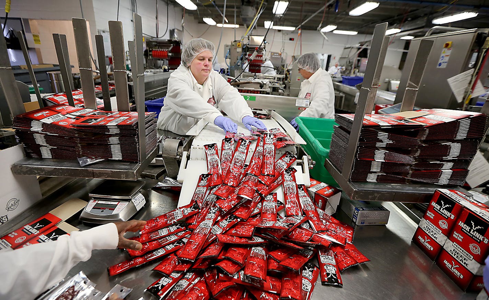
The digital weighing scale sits 88 centimetres from the camera.
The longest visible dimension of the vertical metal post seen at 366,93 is 45 centimetres.
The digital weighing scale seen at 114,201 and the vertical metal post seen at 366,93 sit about 84 centimetres from each other.
